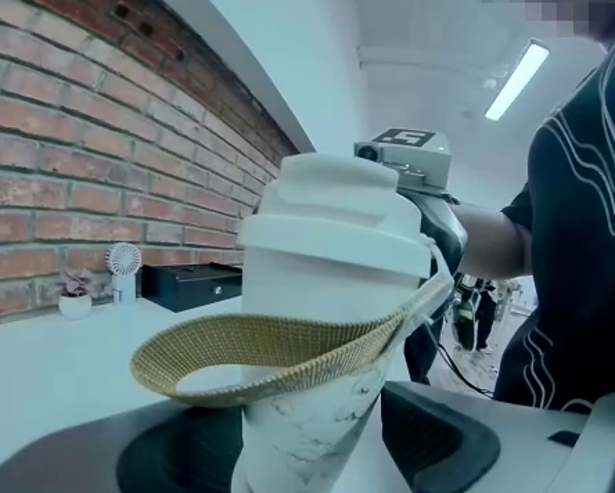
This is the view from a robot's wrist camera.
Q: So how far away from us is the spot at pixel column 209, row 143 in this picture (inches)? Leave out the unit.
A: 23.1
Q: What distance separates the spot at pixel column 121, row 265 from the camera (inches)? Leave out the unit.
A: 13.7
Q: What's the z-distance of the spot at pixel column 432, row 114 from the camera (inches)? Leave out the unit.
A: 96.8
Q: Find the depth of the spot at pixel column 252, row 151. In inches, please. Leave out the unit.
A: 31.3
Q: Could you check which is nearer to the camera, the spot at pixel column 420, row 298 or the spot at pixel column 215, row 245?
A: spot at pixel column 420, row 298
